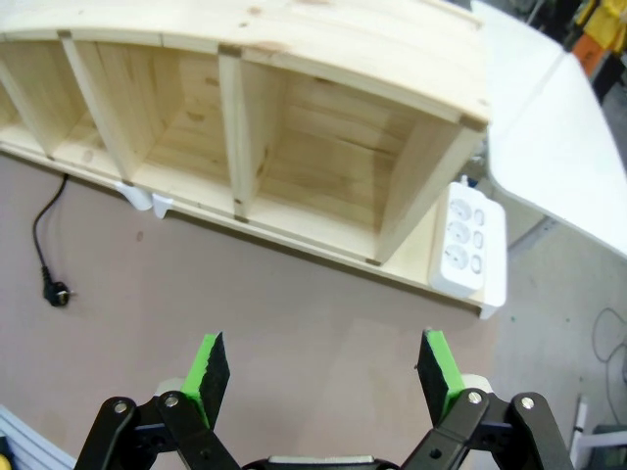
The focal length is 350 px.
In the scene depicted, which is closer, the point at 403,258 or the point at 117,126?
the point at 117,126

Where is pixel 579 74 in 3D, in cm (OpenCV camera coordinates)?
(116.9, -74.0, 112.7)

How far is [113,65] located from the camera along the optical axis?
33.1cm

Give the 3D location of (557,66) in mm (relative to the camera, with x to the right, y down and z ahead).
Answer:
(1009, -732, 1096)

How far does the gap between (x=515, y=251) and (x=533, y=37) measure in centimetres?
101.4

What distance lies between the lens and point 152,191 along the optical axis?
1.569ft

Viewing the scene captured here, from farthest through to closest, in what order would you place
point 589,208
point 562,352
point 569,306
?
point 569,306
point 562,352
point 589,208

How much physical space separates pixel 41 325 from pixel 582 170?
1270 millimetres

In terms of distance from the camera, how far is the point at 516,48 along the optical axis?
3.490 feet

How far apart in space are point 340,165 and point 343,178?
0.02m

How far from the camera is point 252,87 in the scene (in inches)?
12.06

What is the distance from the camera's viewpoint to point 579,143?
84.7cm

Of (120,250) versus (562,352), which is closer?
(120,250)

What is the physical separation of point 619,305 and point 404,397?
2269 mm

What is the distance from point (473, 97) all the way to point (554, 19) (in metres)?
4.33

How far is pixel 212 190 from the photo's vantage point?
484mm

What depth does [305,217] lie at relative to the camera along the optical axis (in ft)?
1.60

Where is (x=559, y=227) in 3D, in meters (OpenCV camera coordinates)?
(1.523, -0.094, 1.841)

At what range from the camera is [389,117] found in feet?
1.58

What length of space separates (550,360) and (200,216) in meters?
1.77

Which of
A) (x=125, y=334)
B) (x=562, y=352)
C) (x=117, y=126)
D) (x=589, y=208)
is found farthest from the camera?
(x=562, y=352)

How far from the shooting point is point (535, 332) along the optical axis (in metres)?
1.50
